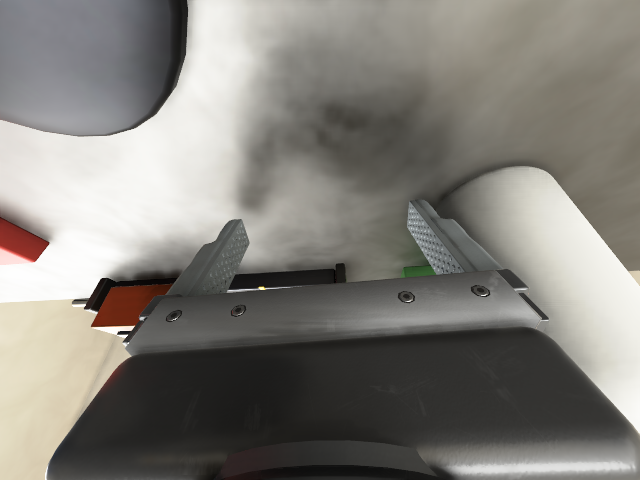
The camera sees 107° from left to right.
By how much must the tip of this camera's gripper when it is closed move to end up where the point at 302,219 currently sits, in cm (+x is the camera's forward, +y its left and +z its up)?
(0.8, 1.6, 0.3)

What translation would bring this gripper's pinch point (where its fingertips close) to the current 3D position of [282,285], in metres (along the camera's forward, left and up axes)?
(0.066, 0.040, -0.056)

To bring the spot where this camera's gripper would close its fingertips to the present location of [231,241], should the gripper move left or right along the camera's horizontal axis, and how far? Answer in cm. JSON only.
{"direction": "left", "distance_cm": 5.6}

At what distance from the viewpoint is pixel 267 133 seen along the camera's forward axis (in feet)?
0.383

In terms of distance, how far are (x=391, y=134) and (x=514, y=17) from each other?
53 millimetres

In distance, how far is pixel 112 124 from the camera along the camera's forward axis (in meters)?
0.103

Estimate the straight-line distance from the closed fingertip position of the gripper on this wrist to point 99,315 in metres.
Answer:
0.233

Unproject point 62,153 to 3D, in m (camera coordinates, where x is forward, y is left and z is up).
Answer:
(0.127, 0.137, 0.046)

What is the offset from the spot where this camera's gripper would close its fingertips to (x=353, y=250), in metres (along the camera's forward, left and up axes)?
(0.042, -0.025, -0.021)

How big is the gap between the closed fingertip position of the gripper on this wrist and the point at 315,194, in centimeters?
2.2

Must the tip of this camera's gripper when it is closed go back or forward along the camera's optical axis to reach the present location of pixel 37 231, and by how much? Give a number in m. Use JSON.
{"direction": "forward", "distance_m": 0.023}

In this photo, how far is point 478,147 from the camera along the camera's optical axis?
122mm

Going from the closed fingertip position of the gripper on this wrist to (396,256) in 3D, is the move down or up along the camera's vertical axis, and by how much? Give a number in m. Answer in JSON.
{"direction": "down", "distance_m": 0.027}

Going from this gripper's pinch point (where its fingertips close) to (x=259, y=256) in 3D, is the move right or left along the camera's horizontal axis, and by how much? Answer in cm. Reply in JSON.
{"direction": "left", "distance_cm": 5.8}

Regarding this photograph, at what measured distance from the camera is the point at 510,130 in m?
0.114

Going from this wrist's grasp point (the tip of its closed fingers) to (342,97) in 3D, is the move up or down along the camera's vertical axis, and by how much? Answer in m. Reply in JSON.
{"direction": "up", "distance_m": 0.049}

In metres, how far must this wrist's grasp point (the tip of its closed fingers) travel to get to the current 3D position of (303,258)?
0.064

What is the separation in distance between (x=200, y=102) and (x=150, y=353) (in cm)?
10.0

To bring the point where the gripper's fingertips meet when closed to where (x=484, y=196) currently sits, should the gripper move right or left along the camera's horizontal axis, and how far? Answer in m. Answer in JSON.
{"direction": "right", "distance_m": 0.083}

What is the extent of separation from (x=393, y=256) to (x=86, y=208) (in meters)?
0.234
